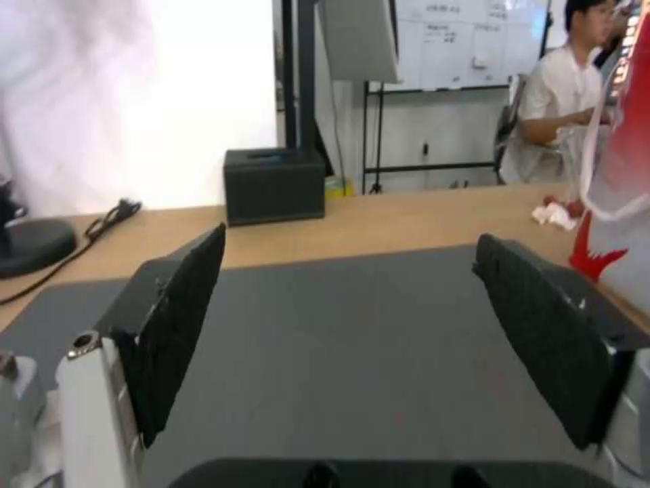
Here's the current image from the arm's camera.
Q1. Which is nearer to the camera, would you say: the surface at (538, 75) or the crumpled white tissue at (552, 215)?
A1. the crumpled white tissue at (552, 215)

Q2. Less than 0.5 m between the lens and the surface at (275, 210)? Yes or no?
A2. no

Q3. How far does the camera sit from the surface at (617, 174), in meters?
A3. 0.371 m

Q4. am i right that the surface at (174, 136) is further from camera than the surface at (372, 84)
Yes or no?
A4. no

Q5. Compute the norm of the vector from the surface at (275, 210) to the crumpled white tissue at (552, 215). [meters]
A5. 0.583 m

